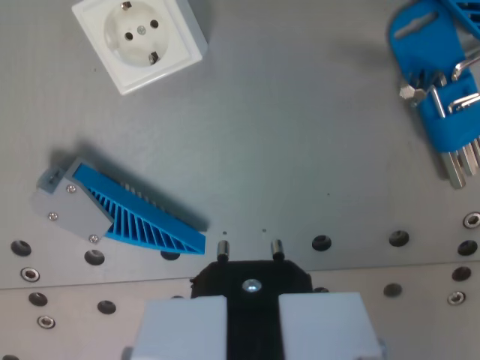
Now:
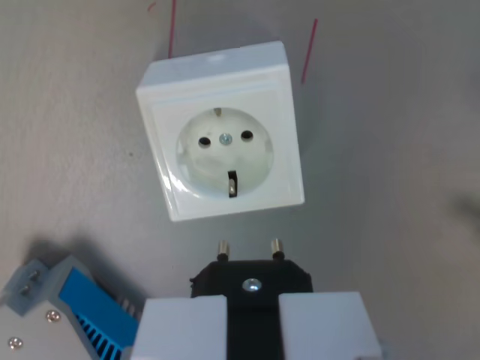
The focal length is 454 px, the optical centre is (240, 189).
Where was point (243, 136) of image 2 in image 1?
[152, 25]
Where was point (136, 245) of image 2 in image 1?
[120, 139]
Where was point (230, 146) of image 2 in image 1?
[146, 35]
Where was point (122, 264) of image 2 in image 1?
[115, 156]
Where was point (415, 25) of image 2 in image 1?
out of view
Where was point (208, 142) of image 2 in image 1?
[131, 36]
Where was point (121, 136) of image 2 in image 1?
[84, 58]
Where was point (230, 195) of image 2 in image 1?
[151, 64]
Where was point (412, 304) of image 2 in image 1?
[331, 137]
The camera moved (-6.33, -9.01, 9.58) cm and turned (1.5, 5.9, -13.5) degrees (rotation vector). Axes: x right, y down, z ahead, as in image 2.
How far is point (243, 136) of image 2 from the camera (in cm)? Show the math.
Match in image 1: (152, 25)
Lens distortion: small
With the camera's turn undone = (152, 25) rotated by (-1.5, -5.9, 13.5) degrees = (144, 13)
Disparity in y = 13 − 136 = -123 px
Pixels from centre = 13 − 189 = -176 px
Depth = (focal length × move down − pixels from centre × move ahead) / disparity = (454 × (-9.01) − (-176) × 9.58) / (-123) = (-4090.54 − (-1686.08)) / (-123) = -2404.46 / (-123) = 19.5 cm
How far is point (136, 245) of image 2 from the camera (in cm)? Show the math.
Match in image 1: (120, 139)
Lens distortion: small
With the camera's turn undone = (120, 139) rotated by (-1.5, -5.9, 13.5) degrees = (84, 117)
Disparity in y = 117 − 245 = -128 px
Pixels from centre = 117 − 189 = -72 px
Depth = (focal length × move down − pixels from centre × move ahead) / disparity = (454 × (-9.01) − (-72) × 9.58) / (-128) = (-4090.54 − (-689.76)) / (-128) = -3400.78 / (-128) = 26.6 cm
